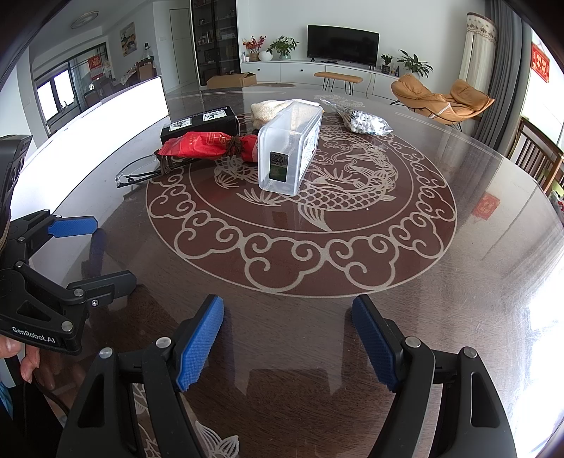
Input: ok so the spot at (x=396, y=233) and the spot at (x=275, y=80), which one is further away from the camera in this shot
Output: The spot at (x=275, y=80)
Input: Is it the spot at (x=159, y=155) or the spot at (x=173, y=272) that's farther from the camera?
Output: The spot at (x=159, y=155)
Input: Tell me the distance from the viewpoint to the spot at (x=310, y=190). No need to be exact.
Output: 190 mm
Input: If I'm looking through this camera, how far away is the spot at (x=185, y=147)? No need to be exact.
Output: 174 mm
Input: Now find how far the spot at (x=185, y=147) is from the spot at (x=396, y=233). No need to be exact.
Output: 201 mm
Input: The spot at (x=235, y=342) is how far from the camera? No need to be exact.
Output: 112 mm
